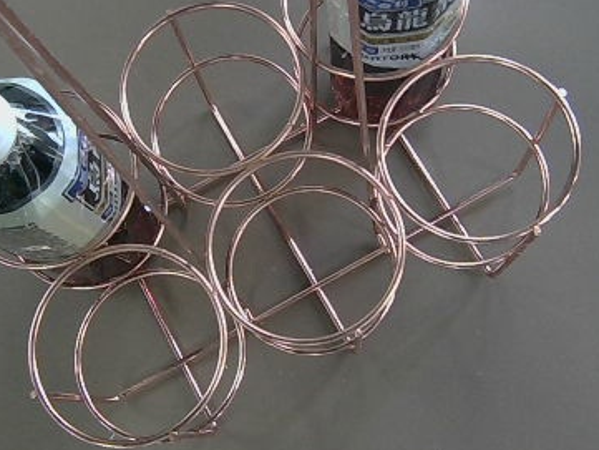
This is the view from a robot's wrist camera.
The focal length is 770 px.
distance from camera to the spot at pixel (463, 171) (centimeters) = 45.4
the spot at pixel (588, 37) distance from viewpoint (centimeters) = 46.9
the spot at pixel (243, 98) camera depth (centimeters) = 47.7
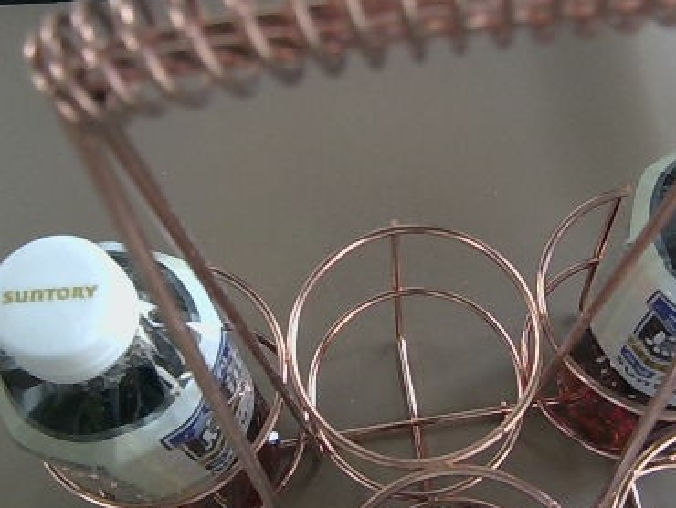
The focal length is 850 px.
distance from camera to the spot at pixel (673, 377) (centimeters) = 17.9
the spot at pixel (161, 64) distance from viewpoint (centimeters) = 8.5
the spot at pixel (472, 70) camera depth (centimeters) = 47.6
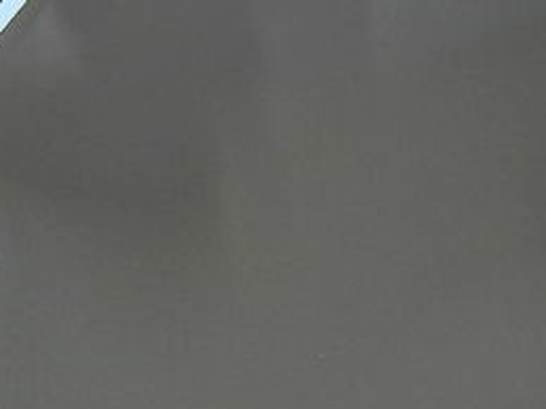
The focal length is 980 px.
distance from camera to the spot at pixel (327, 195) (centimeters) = 46.8
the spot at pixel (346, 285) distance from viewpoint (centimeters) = 45.7
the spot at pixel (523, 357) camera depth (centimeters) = 43.8
